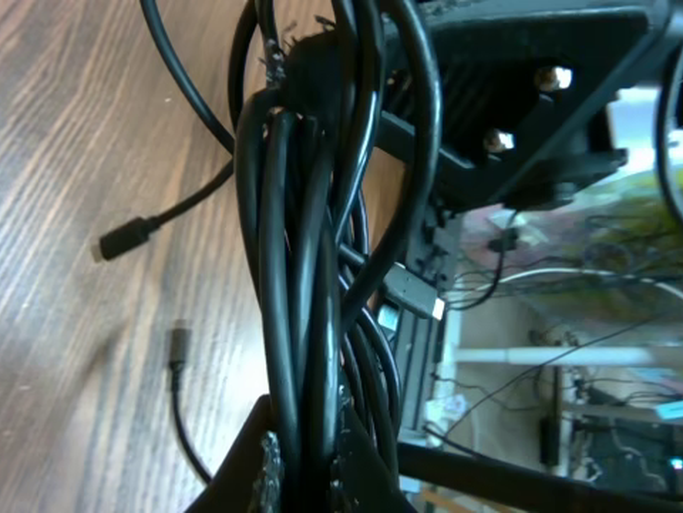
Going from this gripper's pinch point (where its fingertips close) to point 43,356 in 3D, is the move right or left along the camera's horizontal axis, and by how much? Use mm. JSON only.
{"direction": "left", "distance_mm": 153}

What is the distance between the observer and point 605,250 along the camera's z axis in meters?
1.350

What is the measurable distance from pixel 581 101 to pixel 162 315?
250 mm

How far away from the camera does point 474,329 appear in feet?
6.059

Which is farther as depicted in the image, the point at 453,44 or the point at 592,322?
the point at 592,322

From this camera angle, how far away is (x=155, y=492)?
26.5 centimetres

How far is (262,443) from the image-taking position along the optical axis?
70 mm

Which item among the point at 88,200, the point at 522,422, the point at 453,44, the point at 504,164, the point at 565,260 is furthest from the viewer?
the point at 522,422

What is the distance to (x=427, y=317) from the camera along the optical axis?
0.417m

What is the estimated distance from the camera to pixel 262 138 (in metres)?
0.086

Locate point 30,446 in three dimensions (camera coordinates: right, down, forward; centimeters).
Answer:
(-16.1, 9.9, 22.8)

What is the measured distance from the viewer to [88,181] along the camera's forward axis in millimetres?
265

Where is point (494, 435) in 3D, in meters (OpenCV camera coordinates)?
(0.589, 0.692, 1.820)

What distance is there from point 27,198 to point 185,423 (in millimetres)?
161

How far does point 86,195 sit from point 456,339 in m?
1.645

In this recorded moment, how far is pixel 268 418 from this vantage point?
0.079 metres

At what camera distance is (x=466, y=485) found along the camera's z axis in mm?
305

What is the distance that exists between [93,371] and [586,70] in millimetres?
267

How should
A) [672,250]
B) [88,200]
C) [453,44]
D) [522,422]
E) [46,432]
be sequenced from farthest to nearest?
[522,422]
[672,250]
[88,200]
[46,432]
[453,44]

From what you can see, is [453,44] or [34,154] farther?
[34,154]

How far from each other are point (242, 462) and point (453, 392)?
1739 mm

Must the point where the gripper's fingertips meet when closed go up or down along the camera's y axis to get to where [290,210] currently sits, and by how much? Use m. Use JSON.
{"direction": "up", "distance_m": 0.042}

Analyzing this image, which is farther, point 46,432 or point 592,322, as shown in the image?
point 592,322

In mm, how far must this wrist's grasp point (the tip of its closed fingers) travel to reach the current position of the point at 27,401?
211

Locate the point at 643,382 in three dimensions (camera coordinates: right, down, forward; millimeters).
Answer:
(1316, 550, 2084)

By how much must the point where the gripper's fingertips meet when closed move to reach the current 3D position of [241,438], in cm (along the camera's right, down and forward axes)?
(-0.9, -0.5, -2.2)

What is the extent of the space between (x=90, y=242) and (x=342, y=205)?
228 mm
